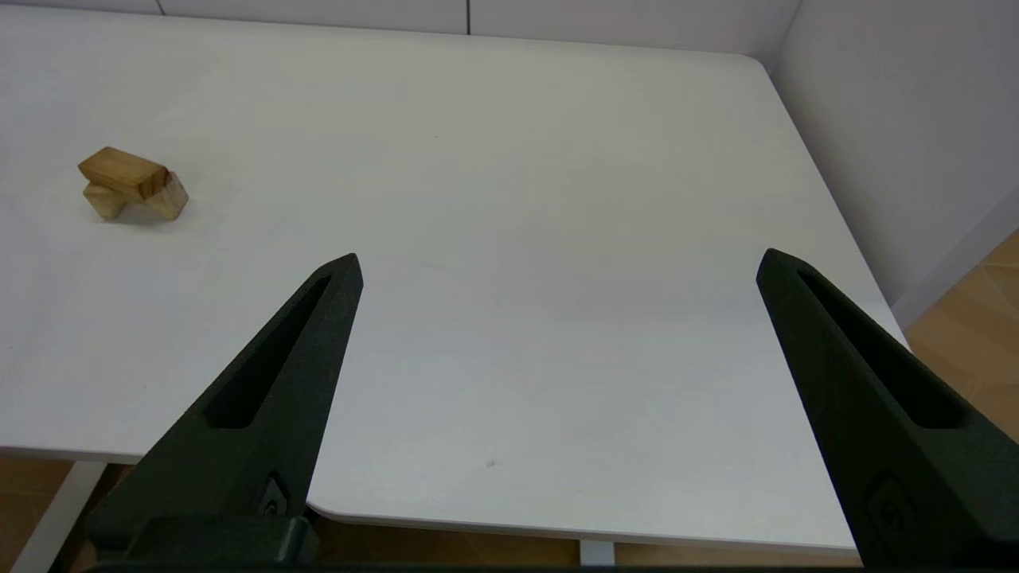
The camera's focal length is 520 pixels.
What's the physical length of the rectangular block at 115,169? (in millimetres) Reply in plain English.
In real life, the rectangular block at 115,169 is about 62 millimetres long.
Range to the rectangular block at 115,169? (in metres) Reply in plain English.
From the lens, the rectangular block at 115,169 is about 0.398 metres away.
